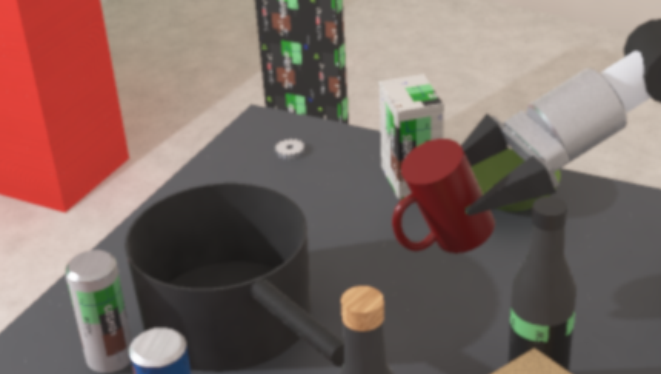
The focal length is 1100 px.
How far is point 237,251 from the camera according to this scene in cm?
132.8

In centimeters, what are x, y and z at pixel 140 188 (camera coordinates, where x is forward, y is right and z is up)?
(291.6, -50.6, -0.4)

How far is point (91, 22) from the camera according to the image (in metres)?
2.765

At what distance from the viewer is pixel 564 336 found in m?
1.058

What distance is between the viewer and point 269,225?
1290 mm

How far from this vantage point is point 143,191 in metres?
2.903

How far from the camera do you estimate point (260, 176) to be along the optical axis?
150.2cm

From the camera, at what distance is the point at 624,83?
1.137m

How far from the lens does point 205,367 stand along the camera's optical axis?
117.7 centimetres

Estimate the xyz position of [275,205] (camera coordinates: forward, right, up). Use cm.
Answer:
(126.7, -6.3, -2.1)

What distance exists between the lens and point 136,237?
4.024 ft
